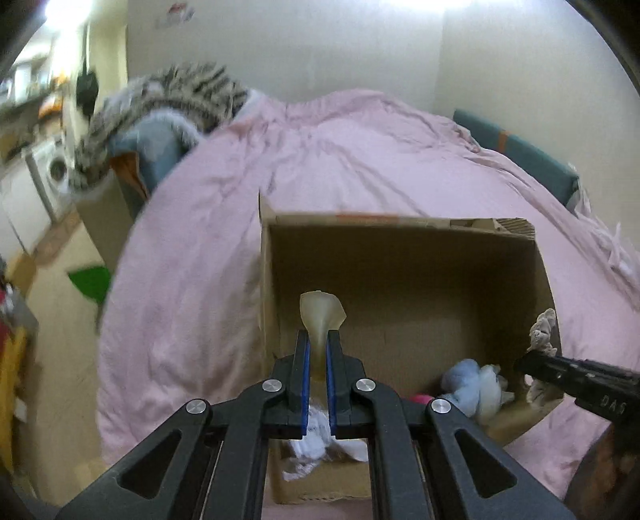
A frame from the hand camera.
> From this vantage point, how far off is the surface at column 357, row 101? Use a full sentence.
The surface at column 357, row 101 lies at roughly 1.130 m from the camera.
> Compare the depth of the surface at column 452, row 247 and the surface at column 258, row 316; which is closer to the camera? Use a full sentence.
In the depth comparison of the surface at column 452, row 247 and the surface at column 258, row 316, the closer one is the surface at column 452, row 247.
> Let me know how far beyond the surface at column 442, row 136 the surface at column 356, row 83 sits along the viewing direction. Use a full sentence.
Subtracting the depth of the surface at column 442, row 136 from that of the surface at column 356, row 83 gives 0.234 m.
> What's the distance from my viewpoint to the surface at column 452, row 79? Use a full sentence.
Seen from the camera, the surface at column 452, row 79 lies at a depth of 1.130 m.
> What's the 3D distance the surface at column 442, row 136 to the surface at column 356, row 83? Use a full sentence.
The straight-line distance between the surface at column 442, row 136 and the surface at column 356, row 83 is 0.697 m.
